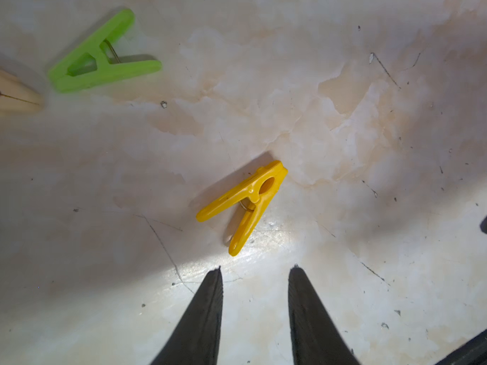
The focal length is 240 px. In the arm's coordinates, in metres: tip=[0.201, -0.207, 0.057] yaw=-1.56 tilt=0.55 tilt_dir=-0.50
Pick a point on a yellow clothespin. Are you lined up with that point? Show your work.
Yellow clothespin: pixel (246, 205)
Spot straight below the gripper: (230, 249)
Gap right in the picture ≈ 0.010 m
Gap up in the picture ≈ 0.022 m
Picture right, in the arm's axes = (cos(yaw), sin(yaw)) = (cos(-1.56), sin(-1.56)) = (0.011, -1.000)
Picture up, in the arm's axes = (-sin(yaw), cos(yaw)) = (1.000, 0.011)
Move = gap right × picture right + gap up × picture up = 0.010 × (0.011, -1.000) + 0.022 × (1.000, 0.011) = (0.022, -0.010) m
Goal = tip + move = (0.201, -0.207) + (0.022, -0.010) = (0.223, -0.217) m
Length of the move = √(0.022² + (-0.010)²) = 0.024 m
Lined up (within 0.02 m)? 0.024 ≥ 0.02, so no
